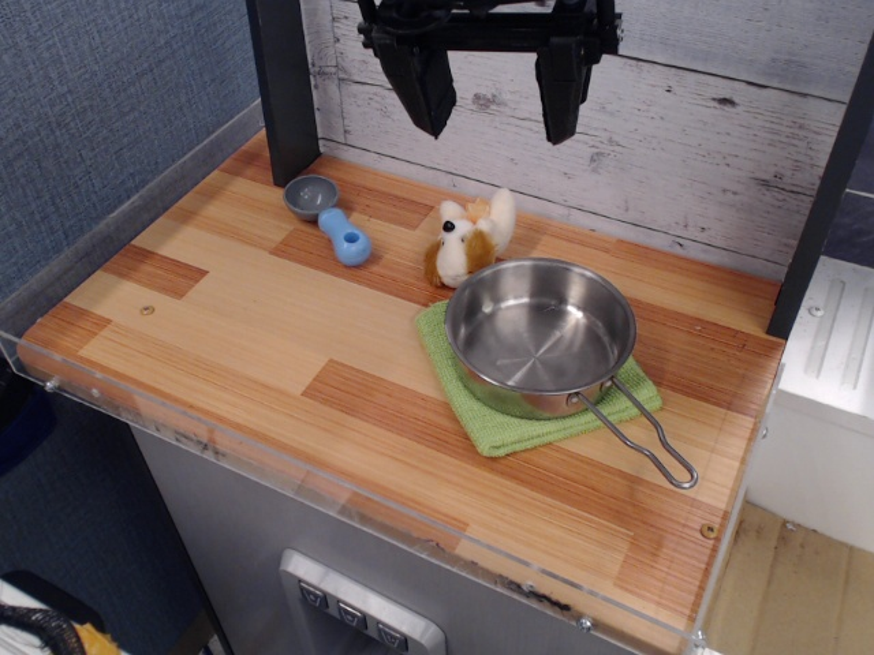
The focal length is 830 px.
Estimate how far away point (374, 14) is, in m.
0.319
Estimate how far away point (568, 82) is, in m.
0.297
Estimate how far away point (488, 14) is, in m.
0.308
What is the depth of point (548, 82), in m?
0.301
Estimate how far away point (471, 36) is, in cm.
30.7
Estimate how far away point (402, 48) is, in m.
0.311
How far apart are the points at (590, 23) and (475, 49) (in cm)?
4.5
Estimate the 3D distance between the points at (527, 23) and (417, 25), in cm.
4.4
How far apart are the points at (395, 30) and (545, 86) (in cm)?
6.0
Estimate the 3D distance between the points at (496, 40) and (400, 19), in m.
0.038
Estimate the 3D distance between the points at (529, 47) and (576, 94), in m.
0.025
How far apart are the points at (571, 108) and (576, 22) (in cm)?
3.3
